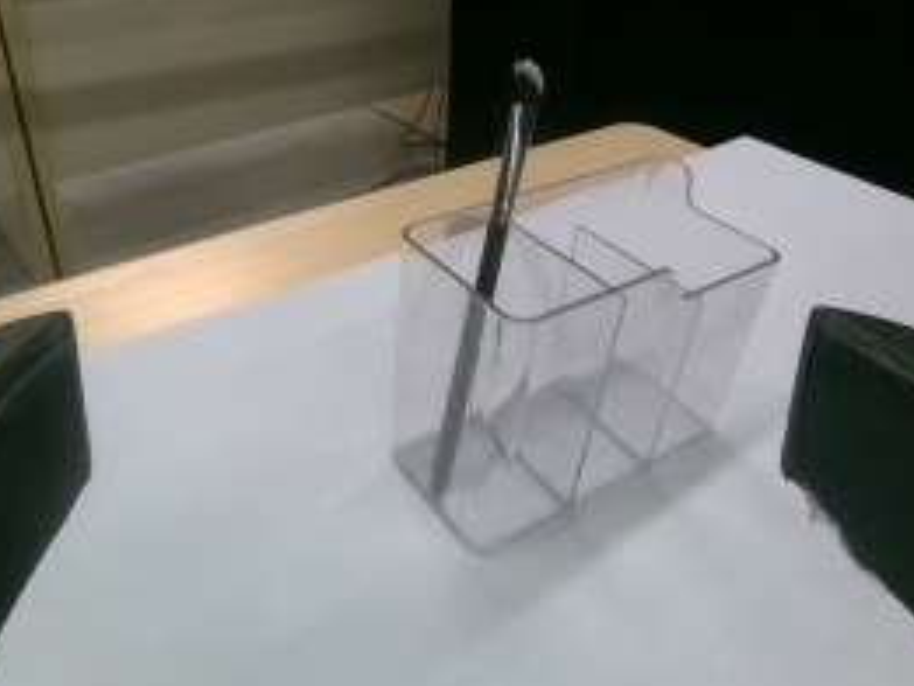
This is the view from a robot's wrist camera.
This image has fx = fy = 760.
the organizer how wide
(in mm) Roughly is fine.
145 mm.
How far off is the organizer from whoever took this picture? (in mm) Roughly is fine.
227 mm.
